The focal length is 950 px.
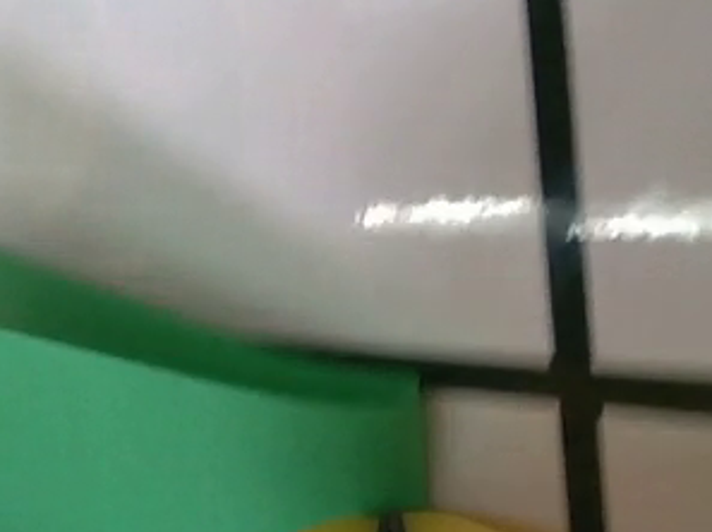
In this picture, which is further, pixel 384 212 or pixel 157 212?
pixel 157 212

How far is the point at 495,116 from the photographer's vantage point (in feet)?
0.270

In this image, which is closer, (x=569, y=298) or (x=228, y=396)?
(x=569, y=298)

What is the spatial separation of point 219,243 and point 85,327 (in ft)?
0.094

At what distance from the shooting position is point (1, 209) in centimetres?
13.3

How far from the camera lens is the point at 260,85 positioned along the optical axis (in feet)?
0.324

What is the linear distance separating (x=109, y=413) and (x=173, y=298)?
0.018 metres

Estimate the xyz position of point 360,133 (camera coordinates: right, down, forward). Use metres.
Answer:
(0.001, -0.013, 0.092)

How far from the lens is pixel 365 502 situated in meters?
0.099

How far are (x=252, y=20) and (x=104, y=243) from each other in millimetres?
38

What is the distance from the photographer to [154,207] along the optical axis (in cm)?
11.2

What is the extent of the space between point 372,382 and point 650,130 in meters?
0.038

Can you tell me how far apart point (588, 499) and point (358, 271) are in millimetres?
30

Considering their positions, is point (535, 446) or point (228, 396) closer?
point (535, 446)

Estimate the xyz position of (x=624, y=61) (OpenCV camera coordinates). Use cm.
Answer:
(2.1, -1.6, 7.4)

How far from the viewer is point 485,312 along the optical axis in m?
0.087

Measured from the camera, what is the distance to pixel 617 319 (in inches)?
3.10

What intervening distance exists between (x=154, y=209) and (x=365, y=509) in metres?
0.042

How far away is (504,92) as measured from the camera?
0.267 ft

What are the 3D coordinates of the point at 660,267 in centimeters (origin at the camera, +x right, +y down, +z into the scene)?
(2.4, 0.0, 7.6)

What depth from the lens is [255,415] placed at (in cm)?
10.5
